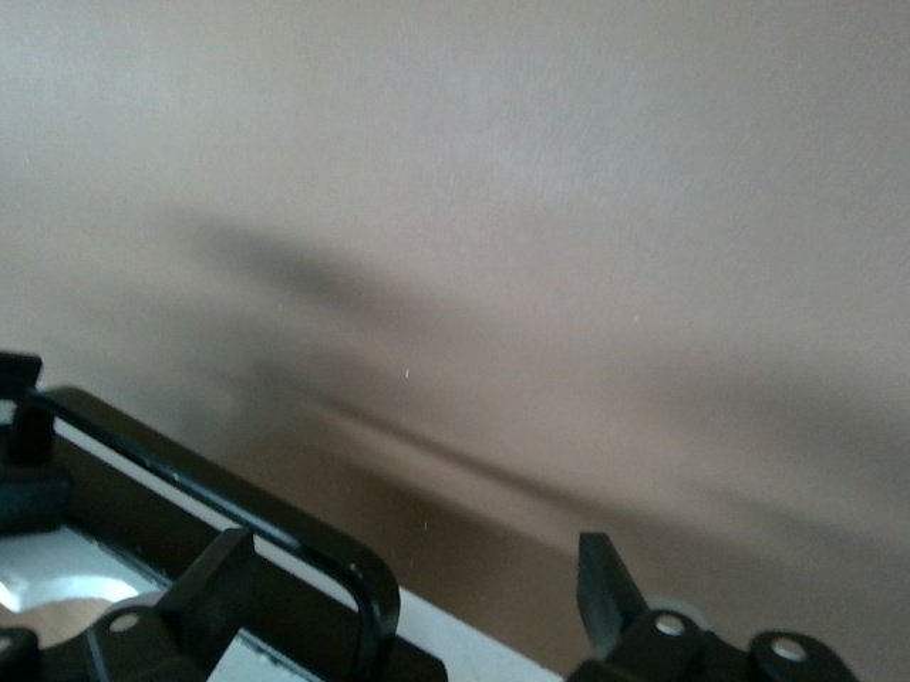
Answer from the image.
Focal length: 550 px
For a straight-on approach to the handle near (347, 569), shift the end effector 25 mm to the left and 16 mm down.
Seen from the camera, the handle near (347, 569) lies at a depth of 179 mm.
